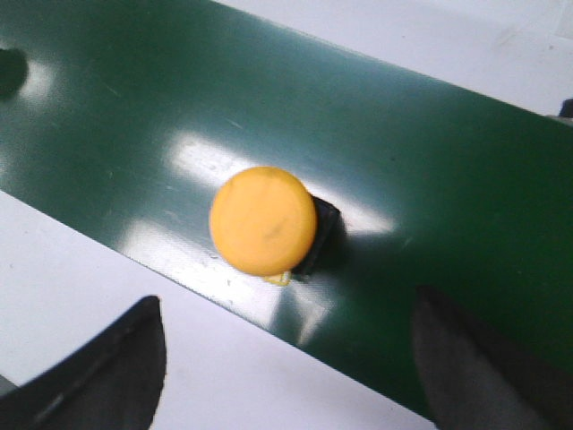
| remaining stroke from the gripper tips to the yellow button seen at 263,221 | 1.7 inches |
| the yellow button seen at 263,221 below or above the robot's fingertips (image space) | above |
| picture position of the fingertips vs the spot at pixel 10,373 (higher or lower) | higher |
